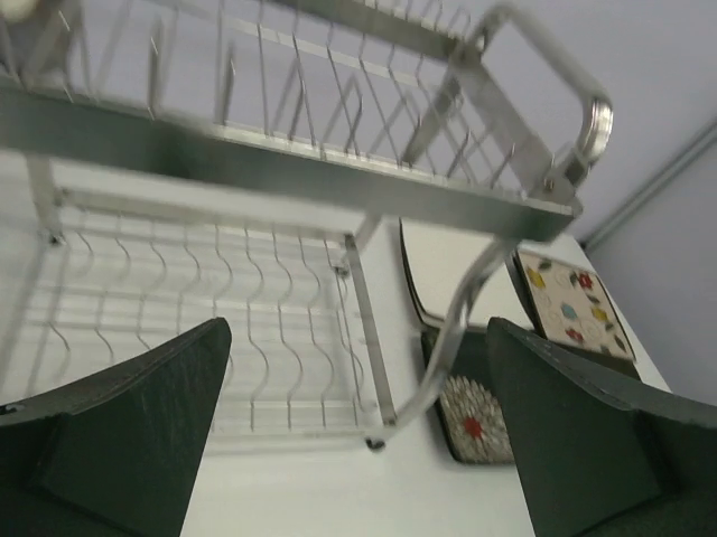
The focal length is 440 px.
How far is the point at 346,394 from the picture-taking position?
1.798ft

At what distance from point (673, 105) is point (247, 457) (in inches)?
36.22

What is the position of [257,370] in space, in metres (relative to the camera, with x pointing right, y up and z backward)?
(-0.123, -0.114, -0.522)

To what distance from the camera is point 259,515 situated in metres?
0.43

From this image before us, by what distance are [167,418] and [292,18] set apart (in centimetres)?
60.6

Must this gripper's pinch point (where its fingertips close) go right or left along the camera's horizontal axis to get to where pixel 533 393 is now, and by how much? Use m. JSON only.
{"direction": "right", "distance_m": 0.045}

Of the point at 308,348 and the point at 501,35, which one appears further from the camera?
the point at 501,35

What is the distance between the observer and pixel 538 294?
79.3cm

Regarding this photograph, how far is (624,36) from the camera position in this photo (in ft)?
2.21

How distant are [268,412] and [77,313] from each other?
9.33 inches

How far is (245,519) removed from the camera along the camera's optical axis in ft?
1.39

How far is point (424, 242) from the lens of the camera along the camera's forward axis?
0.76 meters

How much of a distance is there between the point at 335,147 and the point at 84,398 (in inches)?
26.98

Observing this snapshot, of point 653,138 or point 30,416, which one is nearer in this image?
point 30,416

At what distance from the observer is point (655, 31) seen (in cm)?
67.8

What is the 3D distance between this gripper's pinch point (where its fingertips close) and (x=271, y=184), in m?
0.10

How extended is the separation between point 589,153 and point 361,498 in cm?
40.4

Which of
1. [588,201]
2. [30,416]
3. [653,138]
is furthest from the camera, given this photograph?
[588,201]

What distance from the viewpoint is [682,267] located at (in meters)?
0.87

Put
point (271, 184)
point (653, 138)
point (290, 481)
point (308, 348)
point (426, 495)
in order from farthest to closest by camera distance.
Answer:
1. point (653, 138)
2. point (308, 348)
3. point (426, 495)
4. point (290, 481)
5. point (271, 184)

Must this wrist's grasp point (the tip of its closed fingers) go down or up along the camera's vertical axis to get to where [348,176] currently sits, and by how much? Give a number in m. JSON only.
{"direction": "up", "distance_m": 0.067}

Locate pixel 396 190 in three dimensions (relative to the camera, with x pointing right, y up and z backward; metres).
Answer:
(0.019, 0.045, -0.233)

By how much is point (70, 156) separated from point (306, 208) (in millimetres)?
545

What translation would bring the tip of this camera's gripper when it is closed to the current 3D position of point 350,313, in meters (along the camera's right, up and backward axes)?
(-0.014, -0.038, -0.479)

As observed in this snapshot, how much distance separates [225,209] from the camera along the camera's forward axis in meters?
0.66

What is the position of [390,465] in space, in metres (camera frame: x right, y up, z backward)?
(0.034, -0.223, -0.513)
